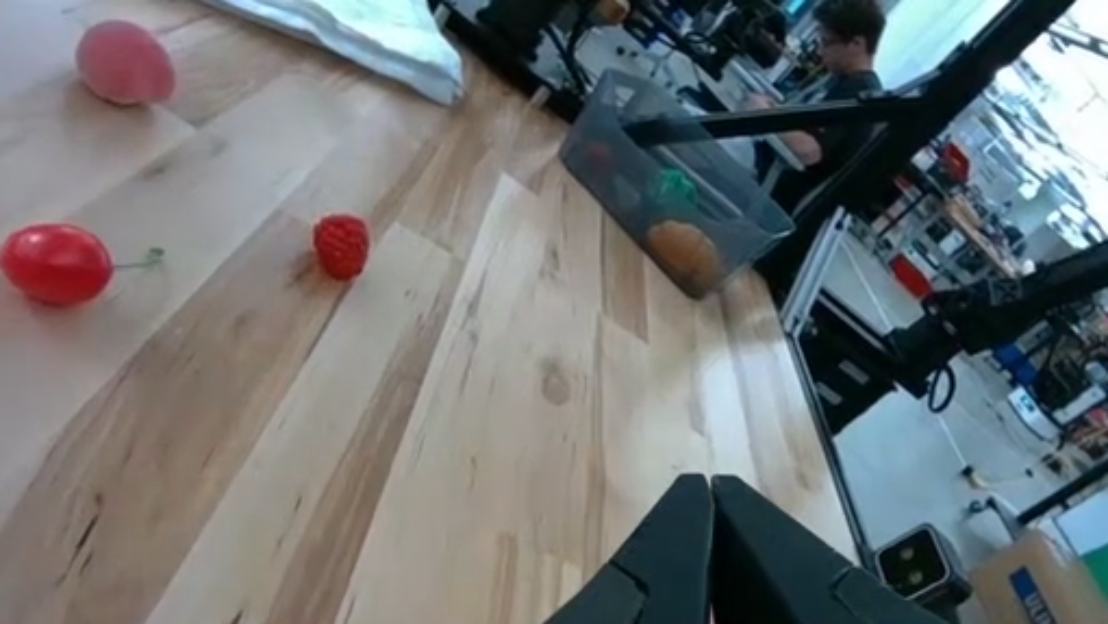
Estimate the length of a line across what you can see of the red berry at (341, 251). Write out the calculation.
Physical span: about 2.7 cm
Edges: (341, 216), (341, 279)
Apparent span = 279 - 216 = 63 px
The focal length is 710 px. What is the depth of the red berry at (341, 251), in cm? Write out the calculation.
Depth = focal length * physical span / apparent span = 710 * 2.7 / 63 = 30.4 cm
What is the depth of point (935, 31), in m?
4.08
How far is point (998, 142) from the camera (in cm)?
469.9
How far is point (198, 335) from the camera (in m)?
0.24
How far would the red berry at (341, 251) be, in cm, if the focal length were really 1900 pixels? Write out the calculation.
Depth = focal length * physical span / apparent span = 1900 * 2.7 / 63 = 81.4 cm
